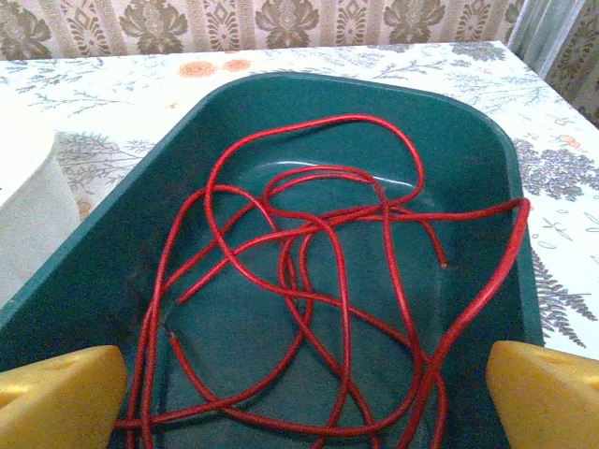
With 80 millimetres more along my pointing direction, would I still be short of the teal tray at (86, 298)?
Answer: No.
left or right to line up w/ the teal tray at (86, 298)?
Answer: Left.
